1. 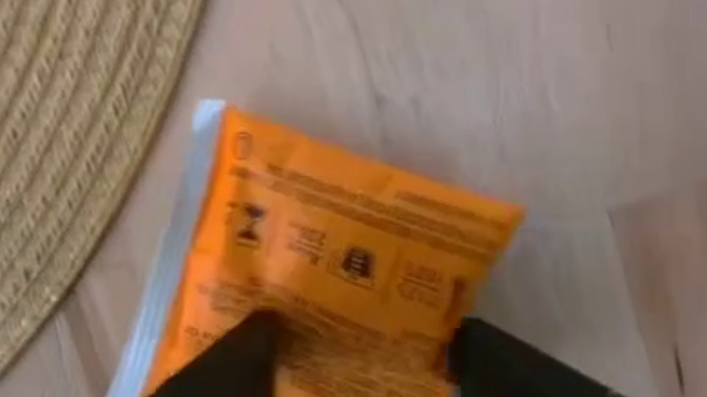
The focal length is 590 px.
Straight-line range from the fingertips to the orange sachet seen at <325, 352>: 11mm.
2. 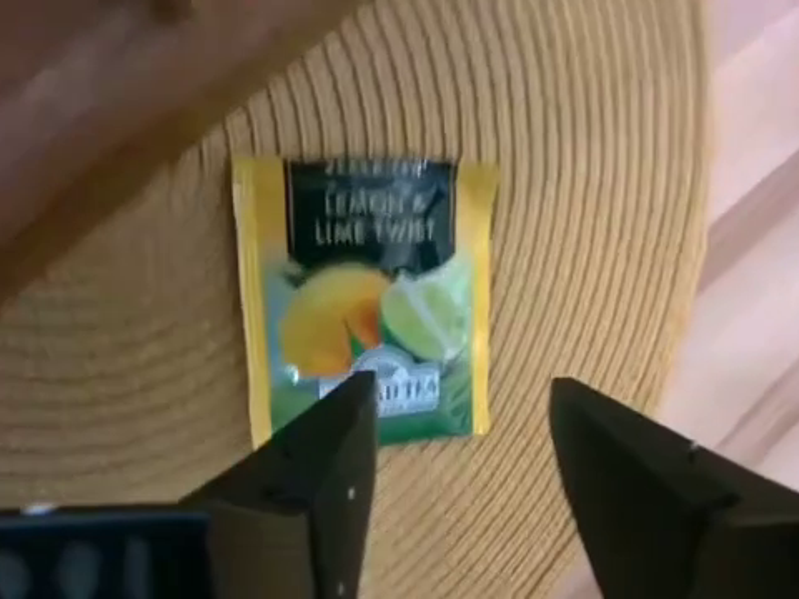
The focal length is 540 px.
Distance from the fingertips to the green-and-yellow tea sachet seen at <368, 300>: 43mm.
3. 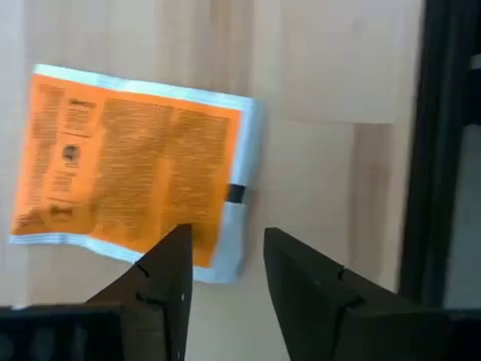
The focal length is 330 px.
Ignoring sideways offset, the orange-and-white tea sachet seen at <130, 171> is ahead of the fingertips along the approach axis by 12mm.
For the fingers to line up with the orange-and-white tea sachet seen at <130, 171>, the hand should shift 36mm to the left.
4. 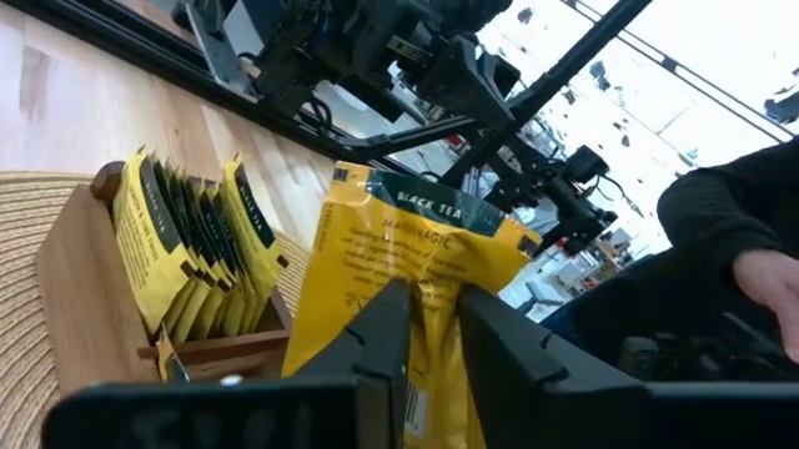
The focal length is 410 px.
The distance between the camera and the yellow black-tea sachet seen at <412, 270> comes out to 103mm.
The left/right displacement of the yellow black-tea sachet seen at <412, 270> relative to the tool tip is 8mm to the left.
